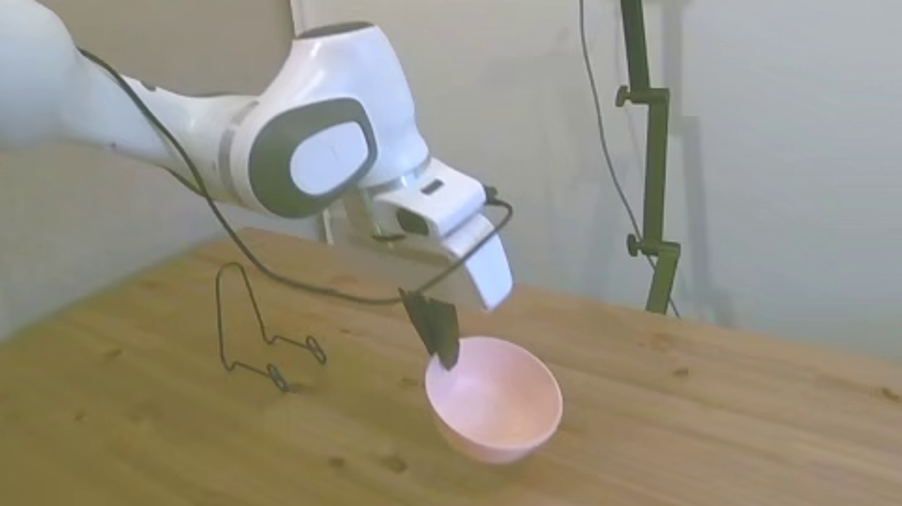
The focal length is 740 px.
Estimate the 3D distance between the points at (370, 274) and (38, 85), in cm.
38.1
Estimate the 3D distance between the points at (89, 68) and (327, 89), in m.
0.177
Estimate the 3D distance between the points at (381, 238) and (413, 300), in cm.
8.6
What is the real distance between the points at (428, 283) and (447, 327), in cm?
6.4
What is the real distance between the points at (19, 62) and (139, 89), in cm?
16.8
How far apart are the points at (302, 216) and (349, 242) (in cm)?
17.0
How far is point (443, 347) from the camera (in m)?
0.692
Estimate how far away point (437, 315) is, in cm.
67.4
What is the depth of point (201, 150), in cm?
60.1
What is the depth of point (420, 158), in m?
0.620
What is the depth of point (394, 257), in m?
0.669
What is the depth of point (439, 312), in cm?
67.2
